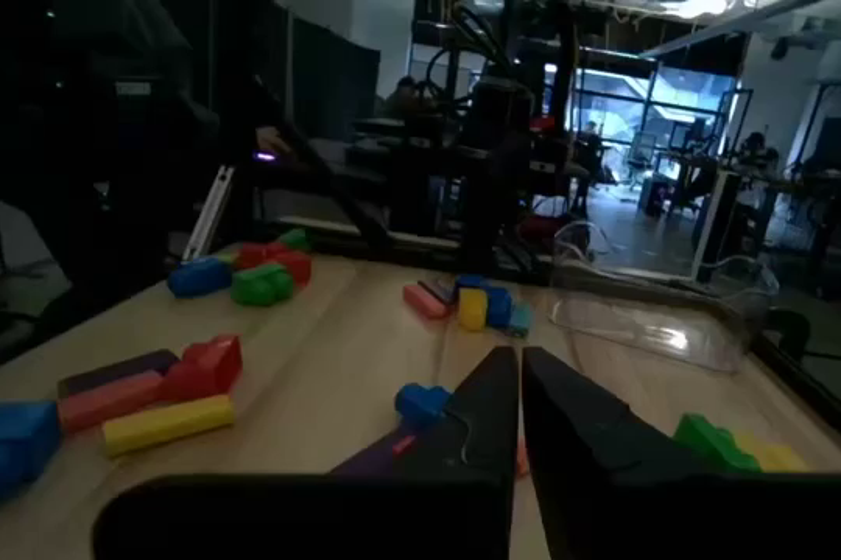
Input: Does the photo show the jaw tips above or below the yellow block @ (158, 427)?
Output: Above
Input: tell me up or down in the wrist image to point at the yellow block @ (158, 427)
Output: Down
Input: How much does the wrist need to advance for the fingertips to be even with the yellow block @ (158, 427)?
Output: 180 mm
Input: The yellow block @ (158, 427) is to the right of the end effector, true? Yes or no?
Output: No
